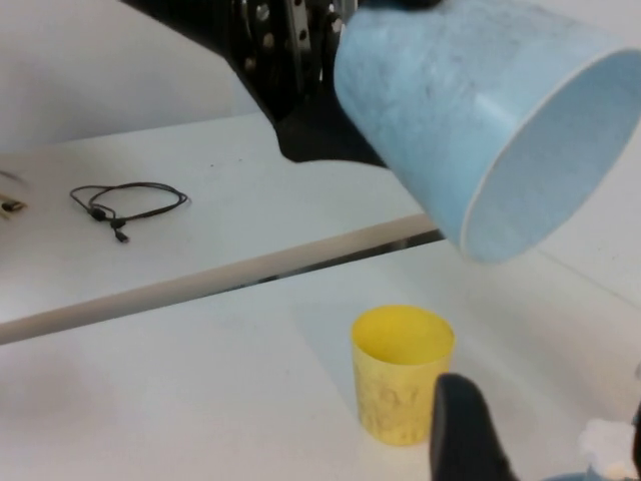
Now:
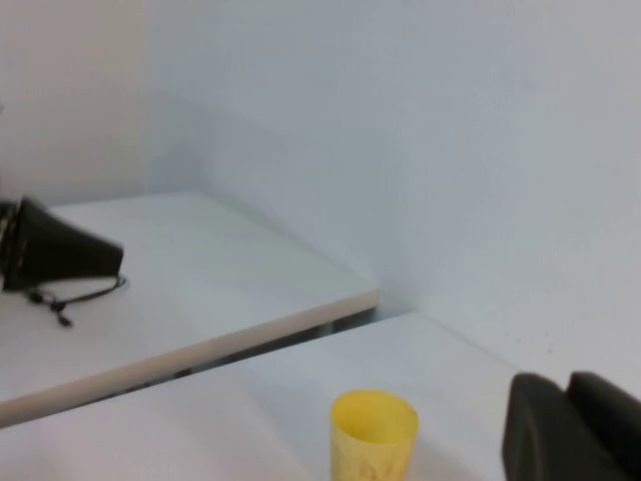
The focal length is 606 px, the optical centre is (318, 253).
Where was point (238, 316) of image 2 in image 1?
[295, 233]
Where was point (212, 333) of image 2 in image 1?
[265, 250]
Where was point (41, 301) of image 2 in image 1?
[103, 218]
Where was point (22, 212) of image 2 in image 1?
moved
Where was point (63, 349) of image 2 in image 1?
[115, 264]
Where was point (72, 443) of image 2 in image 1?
[103, 354]
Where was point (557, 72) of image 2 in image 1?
out of view
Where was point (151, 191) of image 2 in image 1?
[235, 114]
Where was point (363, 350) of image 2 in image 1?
[424, 268]
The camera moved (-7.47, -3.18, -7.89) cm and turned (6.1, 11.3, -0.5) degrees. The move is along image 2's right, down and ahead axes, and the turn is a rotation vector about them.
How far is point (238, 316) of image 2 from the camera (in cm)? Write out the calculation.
Match in image 1: (295, 233)
Lens distortion: small
Corrected for the turn = (295, 233) rotated by (-6.1, -11.3, 0.5) degrees = (172, 297)
Disparity in x = 172 - 238 = -66 px
Pixels from centre = 172 - 318 = -146 px
Depth = (focal length * move right - pixels from centre * move ahead) / disparity = (606 * (-7.47) - (-146) * (-7.89)) / (-66) = (-4526.82 - 1151.94) / (-66) = -5678.76 / (-66) = 86.0 cm
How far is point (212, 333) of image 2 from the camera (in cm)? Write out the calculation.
Match in image 1: (265, 250)
Lens distortion: small
Corrected for the turn = (265, 250) rotated by (-6.1, -11.3, 0.5) degrees = (140, 315)
Disparity in x = 140 - 212 = -72 px
Pixels from centre = 140 - 318 = -178 px
Depth = (focal length * move right - pixels from centre * move ahead) / disparity = (606 * (-7.47) - (-178) * (-7.89)) / (-72) = (-4526.82 - 1404.42) / (-72) = -5931.24 / (-72) = 82.4 cm
